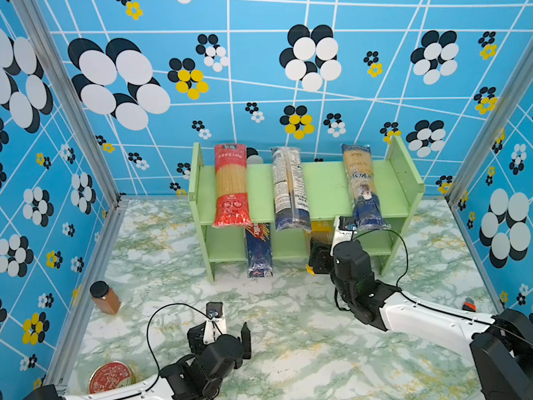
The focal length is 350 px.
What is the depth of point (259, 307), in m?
0.968
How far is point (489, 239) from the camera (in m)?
1.069
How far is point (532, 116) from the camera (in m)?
0.899
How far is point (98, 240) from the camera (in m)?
1.174
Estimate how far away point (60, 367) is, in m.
0.901
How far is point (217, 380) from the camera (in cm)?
65.5
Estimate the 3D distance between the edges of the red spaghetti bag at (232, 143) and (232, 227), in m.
0.265
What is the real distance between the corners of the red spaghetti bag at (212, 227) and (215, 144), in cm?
26.2
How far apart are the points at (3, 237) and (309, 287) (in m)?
0.748
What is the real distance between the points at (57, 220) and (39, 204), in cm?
8.7
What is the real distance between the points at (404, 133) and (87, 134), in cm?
94.9
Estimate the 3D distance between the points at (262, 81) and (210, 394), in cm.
77.2
